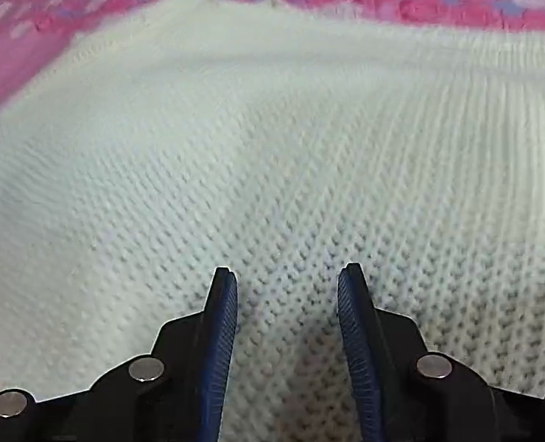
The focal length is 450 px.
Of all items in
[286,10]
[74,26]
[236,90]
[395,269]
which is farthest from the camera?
[74,26]

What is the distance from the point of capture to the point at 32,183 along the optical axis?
185mm

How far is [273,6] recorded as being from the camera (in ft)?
0.832

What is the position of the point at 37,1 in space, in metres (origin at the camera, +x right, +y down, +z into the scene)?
(-0.281, -0.250, 0.442)

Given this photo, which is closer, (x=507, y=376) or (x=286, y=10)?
(x=507, y=376)

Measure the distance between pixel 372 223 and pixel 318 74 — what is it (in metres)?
0.075

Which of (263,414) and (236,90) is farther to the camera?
(236,90)

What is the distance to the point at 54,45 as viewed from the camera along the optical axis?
34.0cm

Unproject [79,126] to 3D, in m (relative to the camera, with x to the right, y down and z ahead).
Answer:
(-0.090, -0.042, 0.197)

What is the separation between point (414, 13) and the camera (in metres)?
0.219

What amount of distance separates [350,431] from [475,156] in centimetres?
8.7

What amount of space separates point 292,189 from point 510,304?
0.074 metres

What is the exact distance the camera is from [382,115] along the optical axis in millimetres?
151

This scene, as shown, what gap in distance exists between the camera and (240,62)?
7.82 inches

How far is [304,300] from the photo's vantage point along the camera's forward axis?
0.122 metres

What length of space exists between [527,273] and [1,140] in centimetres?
24.6

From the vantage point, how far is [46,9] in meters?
0.408

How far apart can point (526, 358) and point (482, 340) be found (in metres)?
0.012

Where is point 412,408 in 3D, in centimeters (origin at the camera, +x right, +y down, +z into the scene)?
(2.4, 3.3, 7.3)

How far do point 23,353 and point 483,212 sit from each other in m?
0.158

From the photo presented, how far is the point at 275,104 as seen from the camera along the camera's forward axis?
0.552 feet

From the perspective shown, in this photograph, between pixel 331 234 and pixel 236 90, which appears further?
pixel 236 90

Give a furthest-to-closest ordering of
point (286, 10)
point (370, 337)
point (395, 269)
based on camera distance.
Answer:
point (286, 10) > point (395, 269) > point (370, 337)
